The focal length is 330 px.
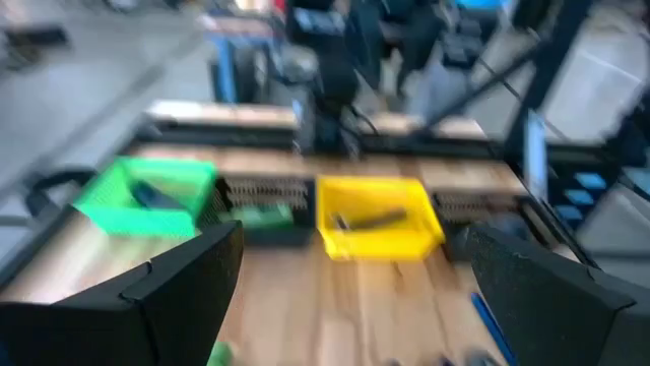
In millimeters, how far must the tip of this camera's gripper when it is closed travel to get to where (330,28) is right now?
255

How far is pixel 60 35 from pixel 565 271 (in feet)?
16.56

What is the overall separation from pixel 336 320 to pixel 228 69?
1.56m

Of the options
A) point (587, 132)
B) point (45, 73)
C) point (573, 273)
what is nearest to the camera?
point (573, 273)

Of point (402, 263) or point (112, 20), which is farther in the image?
point (112, 20)

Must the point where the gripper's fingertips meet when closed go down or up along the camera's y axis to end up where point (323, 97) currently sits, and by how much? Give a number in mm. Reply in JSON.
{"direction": "up", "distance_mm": 172}

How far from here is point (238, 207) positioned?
0.50 meters

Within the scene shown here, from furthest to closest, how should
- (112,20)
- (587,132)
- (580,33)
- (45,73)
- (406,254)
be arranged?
(112,20) > (45,73) > (587,132) > (580,33) > (406,254)

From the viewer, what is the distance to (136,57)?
138.07 inches

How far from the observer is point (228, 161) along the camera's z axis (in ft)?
1.98

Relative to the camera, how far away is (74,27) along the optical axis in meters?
4.13

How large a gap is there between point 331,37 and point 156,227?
1.069ft

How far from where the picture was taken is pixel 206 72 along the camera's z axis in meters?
3.31

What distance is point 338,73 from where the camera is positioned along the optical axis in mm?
550

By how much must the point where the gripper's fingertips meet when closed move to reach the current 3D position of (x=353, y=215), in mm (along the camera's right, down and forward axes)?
(31, 26, 397)

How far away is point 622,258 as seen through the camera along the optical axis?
166.0 centimetres

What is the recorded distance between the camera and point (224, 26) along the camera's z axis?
1.51 meters

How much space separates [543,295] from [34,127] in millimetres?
3087

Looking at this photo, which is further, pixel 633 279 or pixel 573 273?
pixel 633 279

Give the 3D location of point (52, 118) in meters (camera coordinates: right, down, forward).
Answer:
(-2.030, -0.498, 2.406)

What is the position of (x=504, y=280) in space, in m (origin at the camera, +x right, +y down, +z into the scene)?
(0.048, 0.025, 0.088)

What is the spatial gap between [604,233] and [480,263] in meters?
2.28

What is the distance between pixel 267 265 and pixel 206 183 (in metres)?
0.14

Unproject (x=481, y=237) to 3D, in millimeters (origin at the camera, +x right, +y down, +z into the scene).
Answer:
(46, 15, 98)

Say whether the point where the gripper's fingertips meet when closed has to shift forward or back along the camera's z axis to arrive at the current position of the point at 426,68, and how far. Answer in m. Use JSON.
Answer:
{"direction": "forward", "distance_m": 0.195}

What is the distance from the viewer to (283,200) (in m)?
0.50
